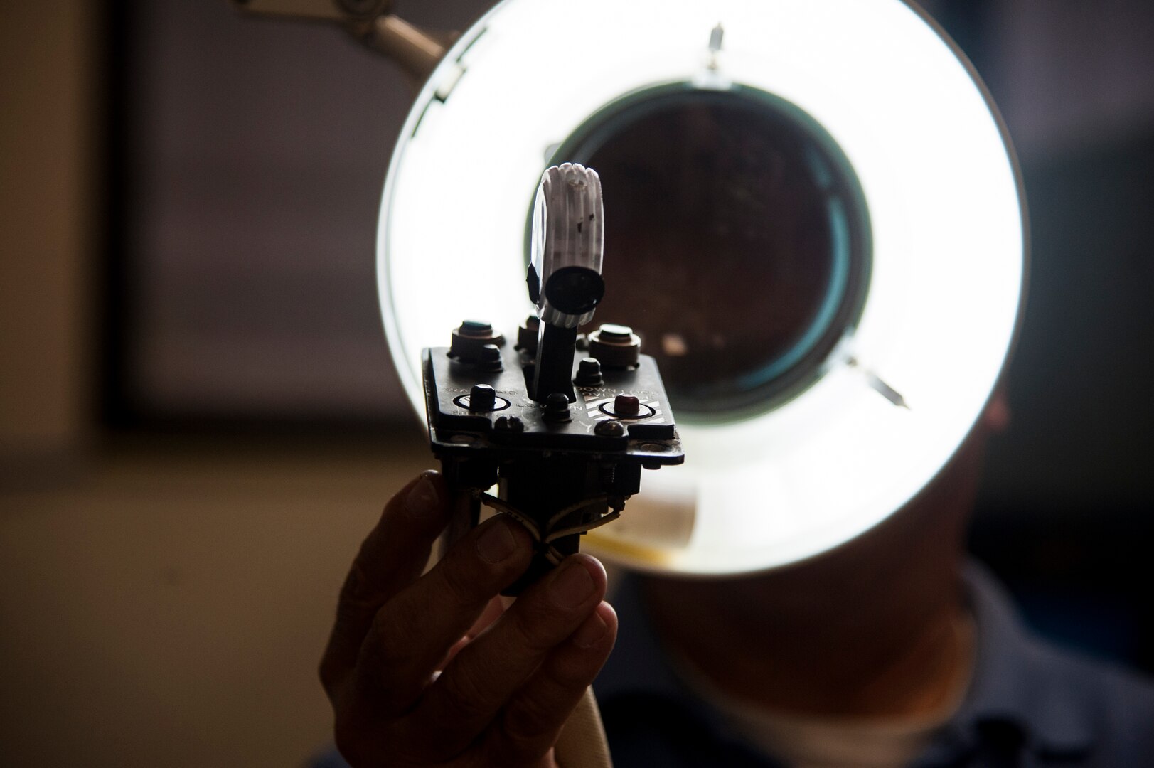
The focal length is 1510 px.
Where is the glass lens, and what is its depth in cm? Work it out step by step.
Position in the image: (726, 242)
Endpoints: (668, 89), (786, 396)
Span in the image = √((786 − 668)² + (396 − 89)²) = 329 px
Actual span ≈ 12.2 cm
Distance from the camera = focal length × actual span ÷ span in the image = 1510 × 12.2 ÷ 329 = 56.0 cm
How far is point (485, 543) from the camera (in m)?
0.469
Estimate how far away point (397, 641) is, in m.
0.507
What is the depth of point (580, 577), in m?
0.472
